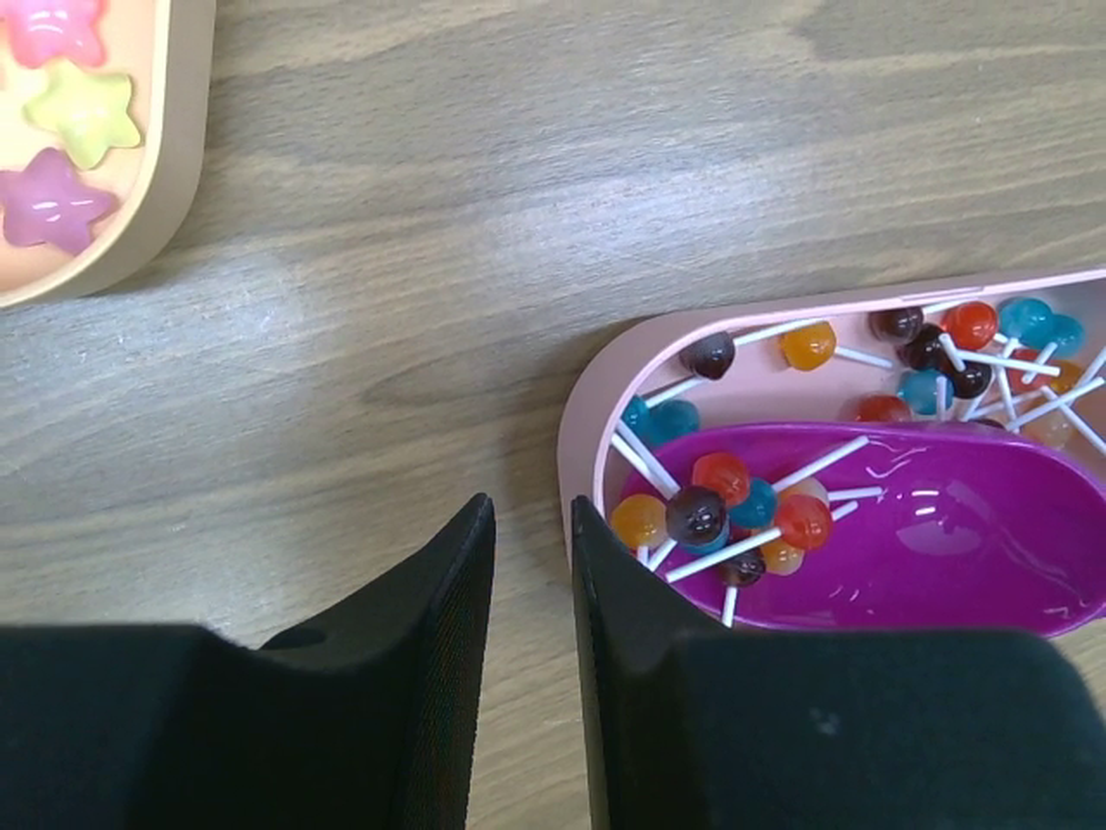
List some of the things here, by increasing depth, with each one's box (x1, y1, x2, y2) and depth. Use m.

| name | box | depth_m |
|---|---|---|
| yellow star | [24, 61, 142, 169] | 0.143 |
| purple star | [0, 149, 118, 256] | 0.143 |
| lollipop | [665, 486, 729, 555] | 0.164 |
| lollipop | [776, 493, 833, 550] | 0.172 |
| lollipop | [729, 477, 778, 529] | 0.175 |
| lollipop | [691, 453, 750, 508] | 0.175 |
| lollipop | [759, 538, 805, 576] | 0.176 |
| purple plastic scoop | [657, 424, 1106, 635] | 0.180 |
| lollipop | [679, 332, 736, 380] | 0.184 |
| lollipop | [646, 399, 700, 446] | 0.185 |
| lollipop | [779, 322, 892, 372] | 0.192 |
| lollipop | [868, 306, 925, 346] | 0.199 |
| lollipop | [897, 323, 945, 372] | 0.203 |
| lollipop | [942, 301, 999, 351] | 0.206 |
| pink plastic bin | [558, 268, 1106, 540] | 0.206 |
| lollipop | [899, 370, 952, 415] | 0.207 |
| lollipop | [855, 394, 912, 422] | 0.210 |
| lollipop | [999, 297, 1054, 344] | 0.212 |

